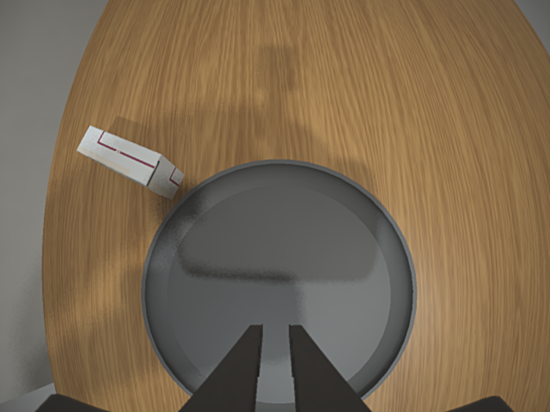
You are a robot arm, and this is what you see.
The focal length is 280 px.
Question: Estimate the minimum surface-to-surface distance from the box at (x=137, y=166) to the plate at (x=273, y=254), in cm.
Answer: 1.2

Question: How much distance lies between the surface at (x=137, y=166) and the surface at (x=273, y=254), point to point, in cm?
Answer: 11.2

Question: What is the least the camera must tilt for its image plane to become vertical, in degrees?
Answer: 78

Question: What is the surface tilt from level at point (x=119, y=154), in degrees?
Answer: 0

